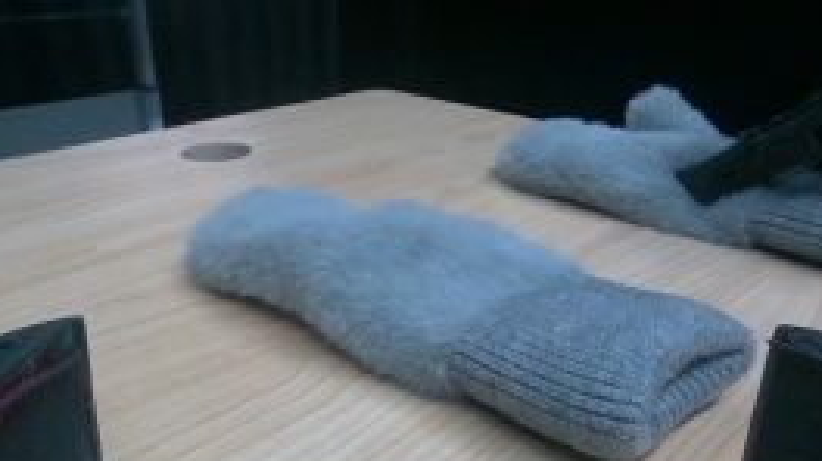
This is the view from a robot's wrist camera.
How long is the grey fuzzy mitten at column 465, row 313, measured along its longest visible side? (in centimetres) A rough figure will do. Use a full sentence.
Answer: A ruler laid along the grey fuzzy mitten at column 465, row 313 would read about 21cm.
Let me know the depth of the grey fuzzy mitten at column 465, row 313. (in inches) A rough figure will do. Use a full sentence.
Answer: Seen from the camera, the grey fuzzy mitten at column 465, row 313 lies at a depth of 9in.
